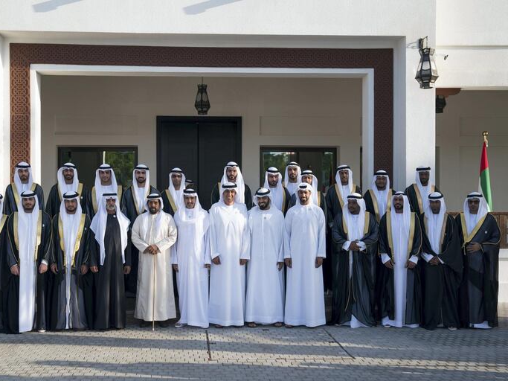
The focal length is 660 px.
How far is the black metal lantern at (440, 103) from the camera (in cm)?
1080.5
